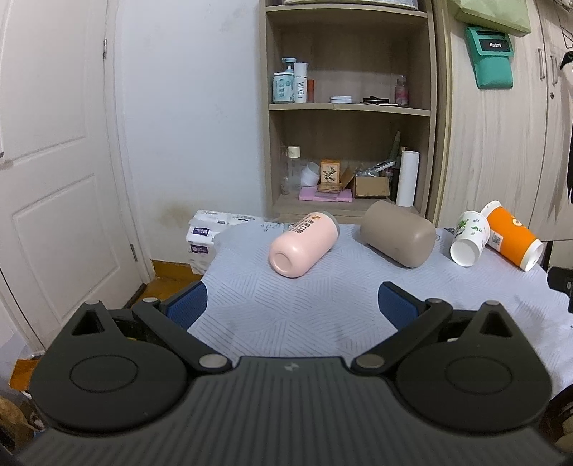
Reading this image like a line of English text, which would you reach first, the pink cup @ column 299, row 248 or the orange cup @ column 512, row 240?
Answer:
The pink cup.
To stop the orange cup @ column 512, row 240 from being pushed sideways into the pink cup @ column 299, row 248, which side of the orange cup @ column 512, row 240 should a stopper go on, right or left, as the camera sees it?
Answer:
Left.
